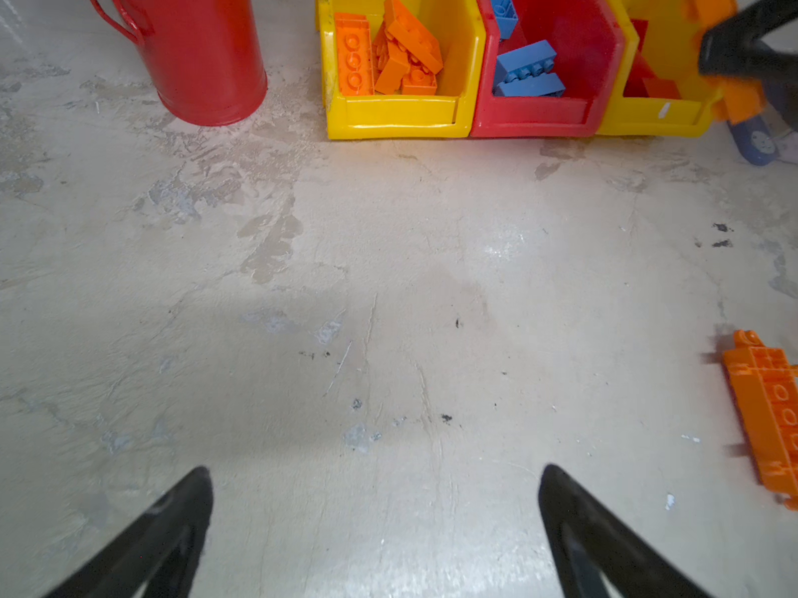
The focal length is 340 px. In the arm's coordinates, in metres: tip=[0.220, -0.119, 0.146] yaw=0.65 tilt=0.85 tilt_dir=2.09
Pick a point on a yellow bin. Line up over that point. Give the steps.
Yellow bin: pixel (365, 117)
Spot straight below the gripper: (341, 451)
Error right in the picture ≈ 0.009 m
Error up in the picture ≈ 0.224 m
Picture right, in the arm's axes = (cos(yaw), sin(yaw)) = (cos(0.65), sin(0.65)) = (0.796, 0.605)
Picture up, in the arm's axes = (-sin(yaw), cos(yaw)) = (-0.605, 0.796)
Move = error right · picture right + error up · picture up = 0.009 · (0.796, 0.605) + 0.224 · (-0.605, 0.796) = (-0.128, 0.184) m
Goal = tip + move = (0.220, -0.119) + (-0.128, 0.184) = (0.092, 0.065) m
Distance to move = √((-0.128)² + 0.184²) = 0.224 m
Lined up before moving (within 0.02 m)? 0.224 ≥ 0.02, so no
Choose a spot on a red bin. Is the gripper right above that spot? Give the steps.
Red bin: pixel (578, 26)
Spot straight below the gripper: (341, 451)
Error right in the picture ≈ 0.199 m
Error up in the picture ≈ 0.324 m
Picture right, in the arm's axes = (cos(yaw), sin(yaw)) = (cos(0.65), sin(0.65)) = (0.796, 0.605)
Picture up, in the arm's axes = (-sin(yaw), cos(yaw)) = (-0.605, 0.796)
Move = error right · picture right + error up · picture up = 0.199 · (0.796, 0.605) + 0.324 · (-0.605, 0.796) = (-0.038, 0.378) m
Goal = tip + move = (0.220, -0.119) + (-0.038, 0.378) = (0.182, 0.259) m
Distance to move = √((-0.038)² + 0.378²) = 0.380 m
Lined up (within 0.02 m)? 0.380 ≥ 0.02, so no
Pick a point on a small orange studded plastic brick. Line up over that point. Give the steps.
Small orange studded plastic brick: pixel (355, 67)
Spot straight below the gripper: (341, 451)
Error right in the picture ≈ 0.003 m
Error up in the picture ≈ 0.288 m
Picture right, in the arm's axes = (cos(yaw), sin(yaw)) = (cos(0.65), sin(0.65)) = (0.796, 0.605)
Picture up, in the arm's axes = (-sin(yaw), cos(yaw)) = (-0.605, 0.796)
Move = error right · picture right + error up · picture up = 0.003 · (0.796, 0.605) + 0.288 · (-0.605, 0.796) = (-0.172, 0.231) m
Goal = tip + move = (0.220, -0.119) + (-0.172, 0.231) = (0.048, 0.112) m
Distance to move = √((-0.172)² + 0.231²) = 0.288 m
Lined up before moving (within 0.02 m)? 0.288 ≥ 0.02, so no
